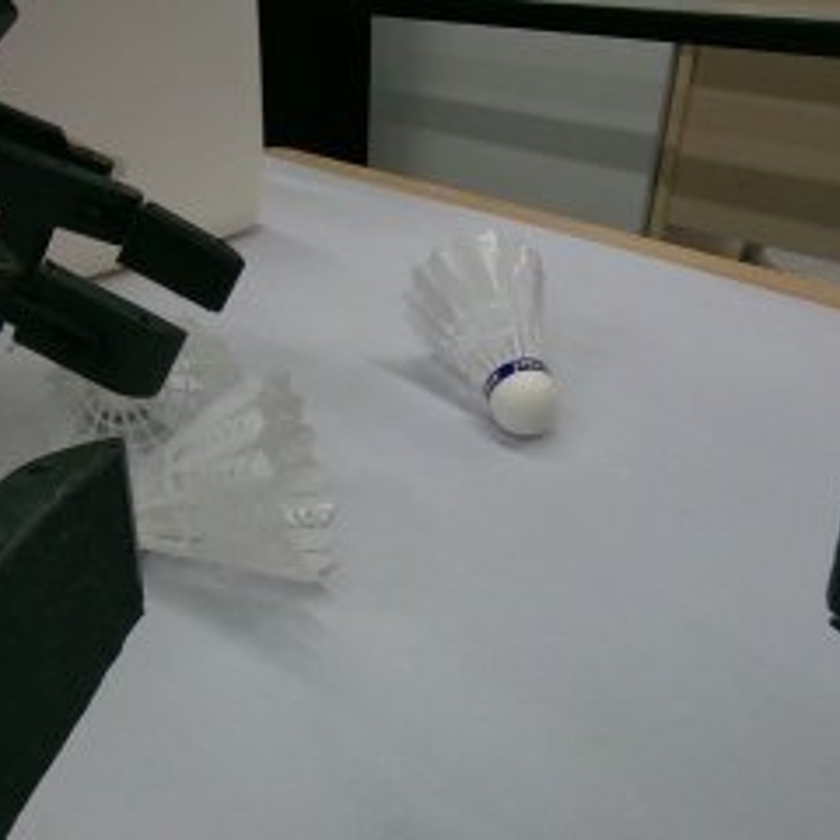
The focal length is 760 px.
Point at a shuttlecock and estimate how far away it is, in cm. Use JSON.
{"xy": [474, 295], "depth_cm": 29.9}
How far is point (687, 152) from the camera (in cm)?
144.4
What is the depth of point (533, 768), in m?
0.171
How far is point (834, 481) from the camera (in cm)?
26.8
